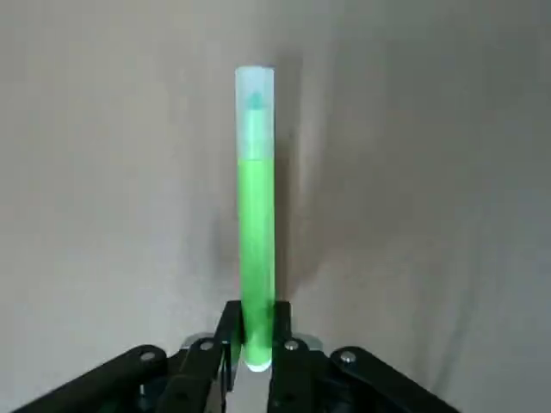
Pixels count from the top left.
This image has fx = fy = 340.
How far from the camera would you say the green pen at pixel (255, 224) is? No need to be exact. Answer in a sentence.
The green pen at pixel (255, 224) lies at roughly 13 cm from the camera.
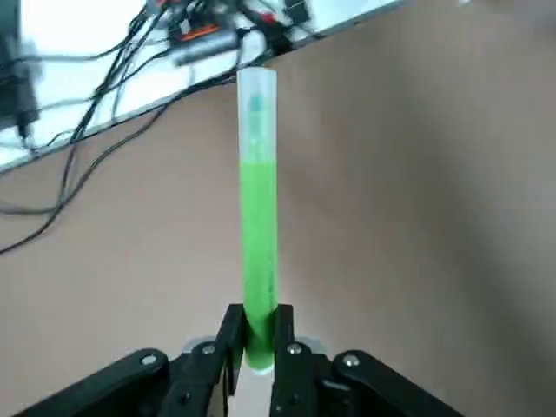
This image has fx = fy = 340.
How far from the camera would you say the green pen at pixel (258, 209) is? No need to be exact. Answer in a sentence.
The green pen at pixel (258, 209) lies at roughly 13 cm from the camera.
